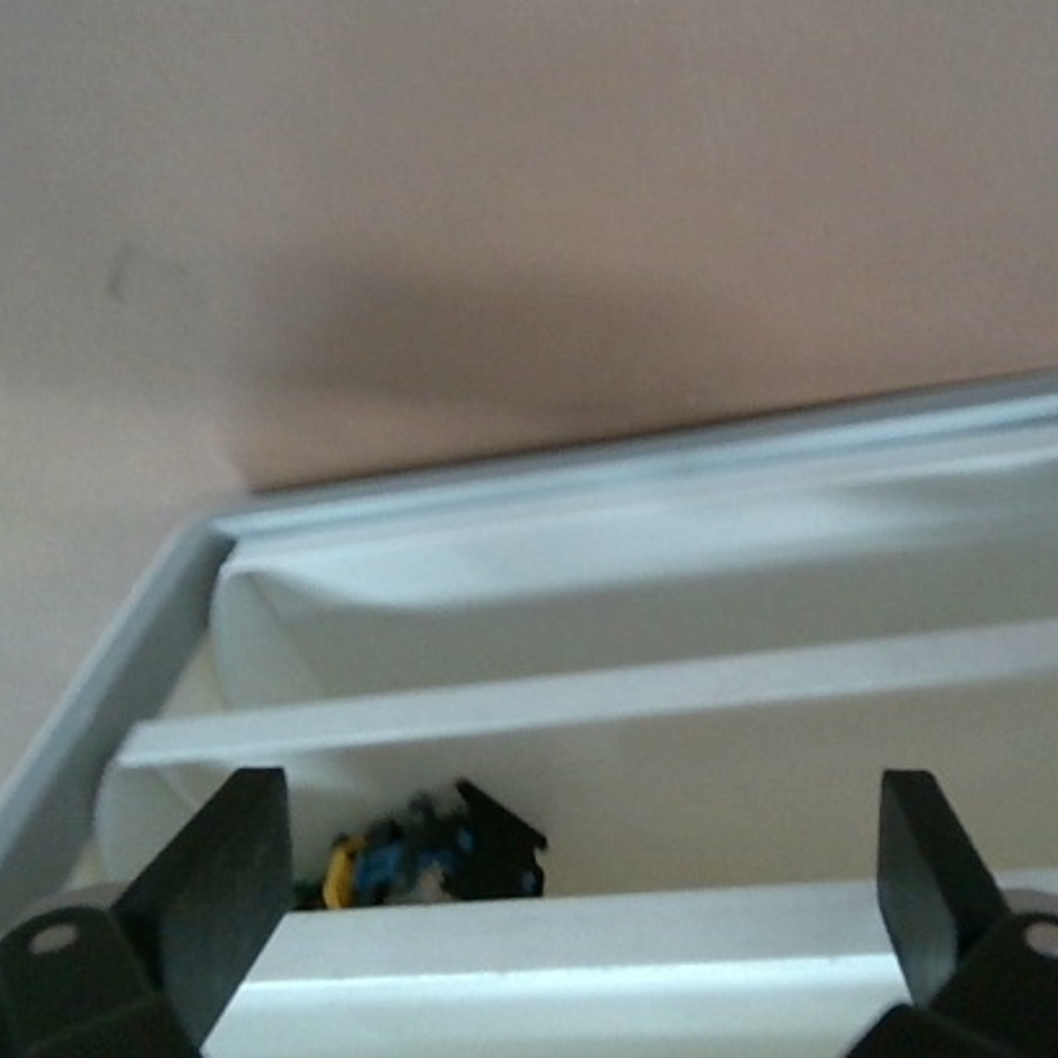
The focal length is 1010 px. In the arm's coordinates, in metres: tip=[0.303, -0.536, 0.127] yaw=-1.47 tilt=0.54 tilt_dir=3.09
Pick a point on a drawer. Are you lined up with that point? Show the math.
Drawer: at (691, 684)
Where the gripper would land: (649, 384)
Gap right in the picture ≈ 0.016 m
Gap up in the picture ≈ -0.023 m
Picture right, in the arm's axes = (cos(yaw), sin(yaw)) = (cos(-1.47), sin(-1.47)) = (0.101, -0.995)
Picture up, in the arm's axes = (-sin(yaw), cos(yaw)) = (0.995, 0.101)
Move = gap right × picture right + gap up × picture up = 0.016 × (0.101, -0.995) + (-0.023) × (0.995, 0.101) = (-0.021, -0.018) m
Target = tip + move = (0.303, -0.536) + (-0.021, -0.018) = (0.282, -0.554) m
Distance to move = √((-0.021)² + (-0.018)²) = 0.028 m
Lined up (within 0.02 m)? 0.028 ≥ 0.02, so no
